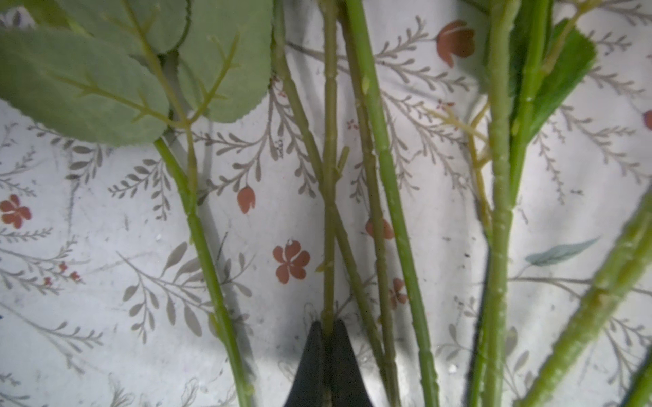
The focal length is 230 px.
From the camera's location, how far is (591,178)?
8.9cm

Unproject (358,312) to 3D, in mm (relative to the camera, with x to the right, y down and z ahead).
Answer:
(13, 43, 96)

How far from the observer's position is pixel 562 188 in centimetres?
9.0

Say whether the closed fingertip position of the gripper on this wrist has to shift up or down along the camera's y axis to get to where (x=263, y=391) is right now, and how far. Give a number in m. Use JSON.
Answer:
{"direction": "down", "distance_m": 0.027}

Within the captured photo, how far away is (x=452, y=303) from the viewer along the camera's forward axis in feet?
0.308

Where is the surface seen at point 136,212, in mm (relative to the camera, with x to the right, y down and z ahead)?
(-84, 3, 100)

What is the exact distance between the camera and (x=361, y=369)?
97mm

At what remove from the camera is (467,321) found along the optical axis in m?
0.094

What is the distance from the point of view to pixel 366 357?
3.81 inches

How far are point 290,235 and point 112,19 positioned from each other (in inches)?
3.49

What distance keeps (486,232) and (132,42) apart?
142 mm

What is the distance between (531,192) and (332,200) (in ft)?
0.259

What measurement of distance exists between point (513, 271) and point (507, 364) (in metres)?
0.036

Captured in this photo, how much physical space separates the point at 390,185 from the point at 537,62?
66 mm

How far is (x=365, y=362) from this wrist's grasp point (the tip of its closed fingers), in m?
0.021

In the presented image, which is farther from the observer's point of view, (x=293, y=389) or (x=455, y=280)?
(x=455, y=280)

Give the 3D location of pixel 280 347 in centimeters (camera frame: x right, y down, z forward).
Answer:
(-2.0, 5.8, 9.9)

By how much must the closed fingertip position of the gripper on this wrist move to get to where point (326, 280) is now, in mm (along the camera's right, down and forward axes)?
(1, -21, 2)

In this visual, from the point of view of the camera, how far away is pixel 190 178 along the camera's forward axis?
9.5 centimetres

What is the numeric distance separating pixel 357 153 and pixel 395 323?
2.64 inches

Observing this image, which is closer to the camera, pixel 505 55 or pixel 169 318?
pixel 505 55

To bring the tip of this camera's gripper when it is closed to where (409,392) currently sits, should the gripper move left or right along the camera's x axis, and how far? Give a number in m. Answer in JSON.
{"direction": "right", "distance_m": 0.035}

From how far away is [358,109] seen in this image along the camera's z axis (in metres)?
0.092

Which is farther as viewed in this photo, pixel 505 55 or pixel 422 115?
pixel 422 115

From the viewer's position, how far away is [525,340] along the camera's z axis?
0.093 meters
